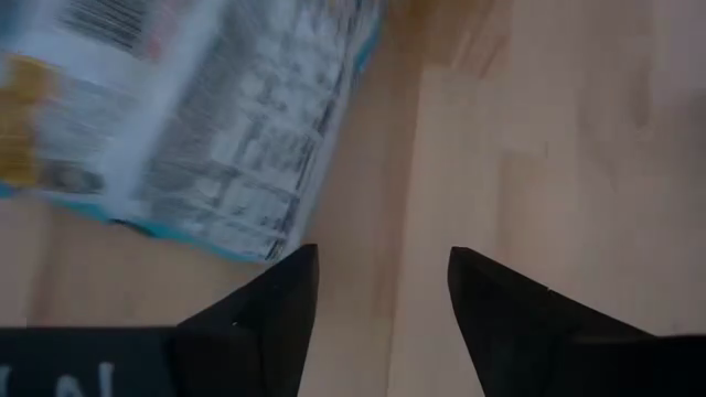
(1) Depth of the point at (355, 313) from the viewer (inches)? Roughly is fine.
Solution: The range from the camera to the point at (355, 313) is 6 in.
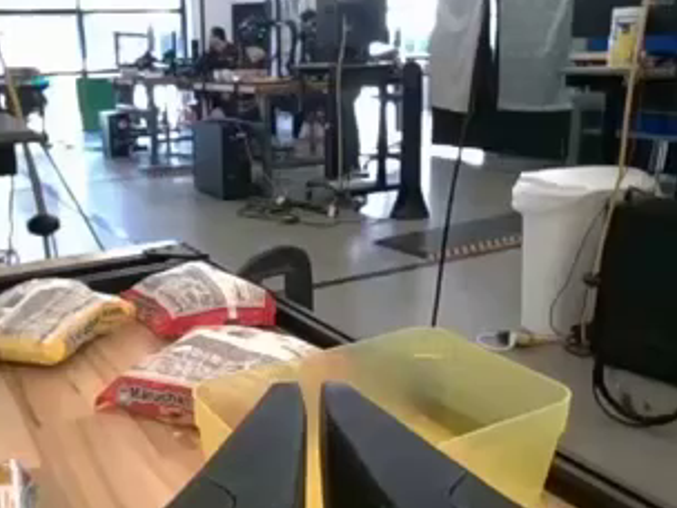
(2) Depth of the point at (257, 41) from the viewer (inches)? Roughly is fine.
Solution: The range from the camera to the point at (257, 41) is 210 in.
